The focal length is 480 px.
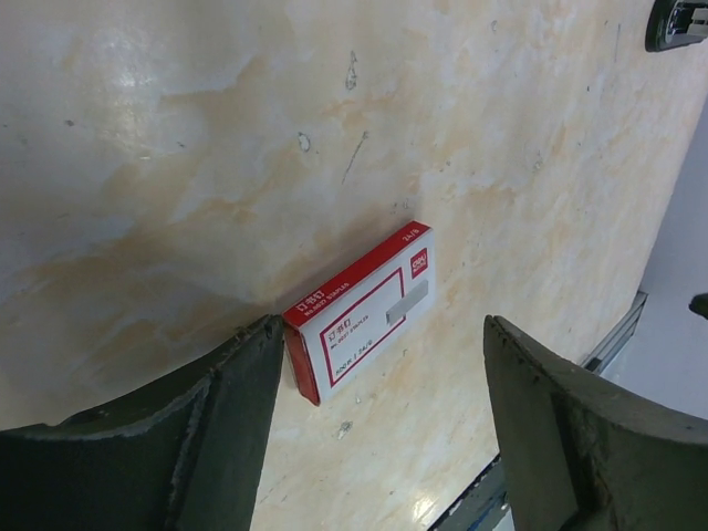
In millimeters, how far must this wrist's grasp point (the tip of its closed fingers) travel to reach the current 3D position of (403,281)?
36

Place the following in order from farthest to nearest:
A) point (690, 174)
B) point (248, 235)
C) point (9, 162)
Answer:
1. point (690, 174)
2. point (248, 235)
3. point (9, 162)

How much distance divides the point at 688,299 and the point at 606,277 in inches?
12.33

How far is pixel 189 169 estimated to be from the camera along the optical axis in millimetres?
116

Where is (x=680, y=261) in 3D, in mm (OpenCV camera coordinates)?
(484, -6, 676)

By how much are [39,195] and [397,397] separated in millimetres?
180

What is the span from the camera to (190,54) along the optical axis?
10.6 cm

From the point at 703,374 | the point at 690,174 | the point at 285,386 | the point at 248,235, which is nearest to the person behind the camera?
the point at 248,235

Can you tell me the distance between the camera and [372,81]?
5.81 inches

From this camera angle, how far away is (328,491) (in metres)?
0.22

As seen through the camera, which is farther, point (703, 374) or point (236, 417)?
point (703, 374)

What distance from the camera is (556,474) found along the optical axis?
0.273ft

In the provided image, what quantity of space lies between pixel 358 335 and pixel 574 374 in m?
0.09

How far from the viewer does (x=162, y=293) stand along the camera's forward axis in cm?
12.2

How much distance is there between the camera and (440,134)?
0.18 metres

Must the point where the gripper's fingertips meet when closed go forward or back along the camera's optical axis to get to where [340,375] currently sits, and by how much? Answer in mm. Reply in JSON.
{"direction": "forward", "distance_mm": 21}

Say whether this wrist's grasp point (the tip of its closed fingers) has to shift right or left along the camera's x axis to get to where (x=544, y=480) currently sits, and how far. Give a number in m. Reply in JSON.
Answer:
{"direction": "right", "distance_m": 0.028}

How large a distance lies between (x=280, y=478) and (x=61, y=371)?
4.10 inches

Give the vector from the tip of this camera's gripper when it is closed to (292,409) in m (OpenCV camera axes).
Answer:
(-0.031, 0.034, 0.029)

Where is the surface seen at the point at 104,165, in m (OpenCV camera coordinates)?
(-0.052, -0.021, 0.102)

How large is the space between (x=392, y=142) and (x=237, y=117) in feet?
0.20

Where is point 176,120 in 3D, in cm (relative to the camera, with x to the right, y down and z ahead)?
(-4.0, -3.3, 10.9)

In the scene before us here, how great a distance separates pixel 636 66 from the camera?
0.32 meters

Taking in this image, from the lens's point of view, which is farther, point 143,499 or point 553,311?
point 553,311

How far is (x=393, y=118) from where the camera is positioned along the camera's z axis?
0.526 feet

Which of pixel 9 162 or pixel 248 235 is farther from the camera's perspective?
pixel 248 235
